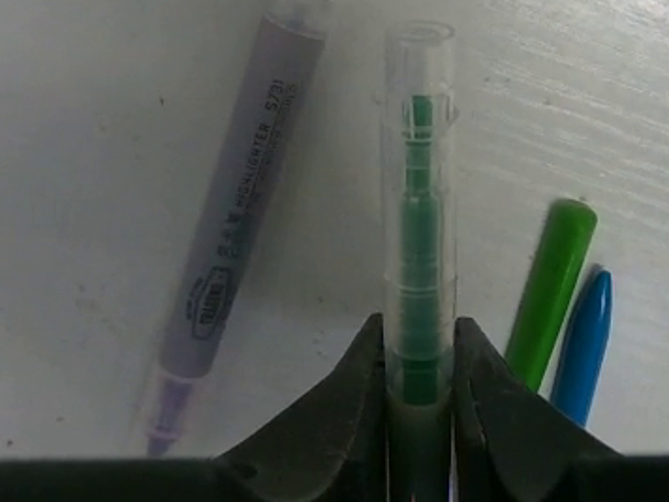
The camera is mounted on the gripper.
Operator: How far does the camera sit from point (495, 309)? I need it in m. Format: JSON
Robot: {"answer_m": 0.153}
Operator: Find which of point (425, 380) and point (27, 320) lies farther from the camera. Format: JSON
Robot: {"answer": "point (27, 320)"}
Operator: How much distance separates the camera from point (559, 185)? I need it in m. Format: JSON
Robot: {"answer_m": 0.139}
